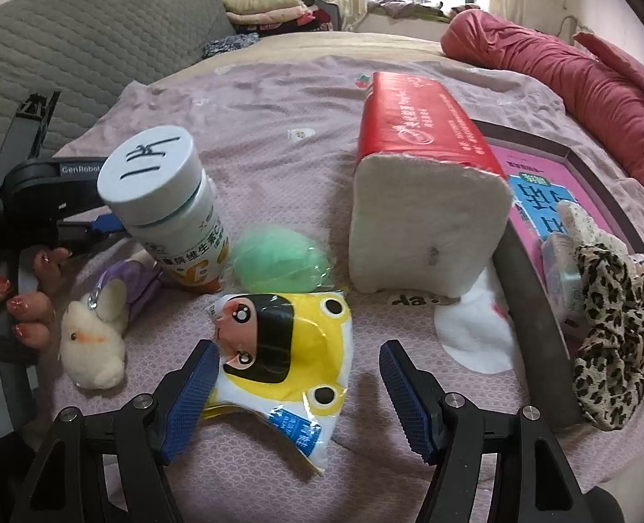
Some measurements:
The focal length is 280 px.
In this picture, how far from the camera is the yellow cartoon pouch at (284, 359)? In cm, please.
11.2 cm.
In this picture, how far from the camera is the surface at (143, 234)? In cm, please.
10.5 cm.
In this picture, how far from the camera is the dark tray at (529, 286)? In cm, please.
13.1 cm.
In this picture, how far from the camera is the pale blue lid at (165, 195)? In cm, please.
9.4 cm.
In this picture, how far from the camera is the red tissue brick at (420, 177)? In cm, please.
10.4 cm.
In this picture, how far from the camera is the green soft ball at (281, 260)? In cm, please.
13.4 cm.
